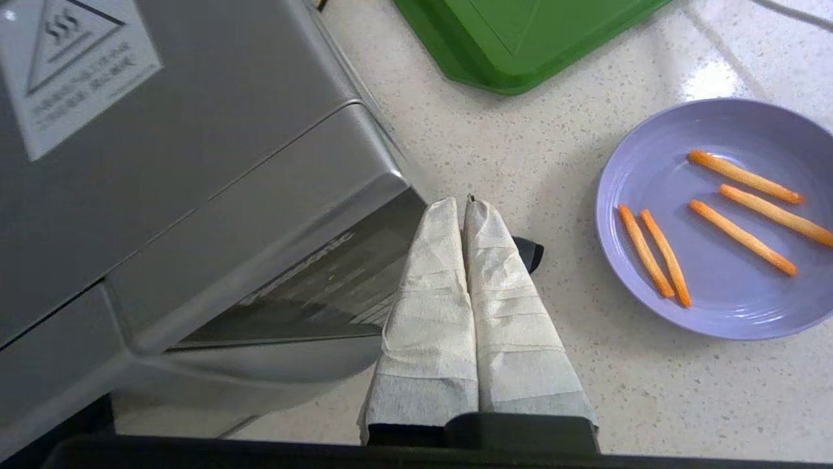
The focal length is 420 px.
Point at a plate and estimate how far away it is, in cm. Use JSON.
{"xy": [756, 305], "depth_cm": 33.2}
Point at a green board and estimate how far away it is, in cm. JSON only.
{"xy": [502, 43], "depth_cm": 41.6}
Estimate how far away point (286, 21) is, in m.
0.142
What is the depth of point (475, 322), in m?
0.092
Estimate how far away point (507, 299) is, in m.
0.094
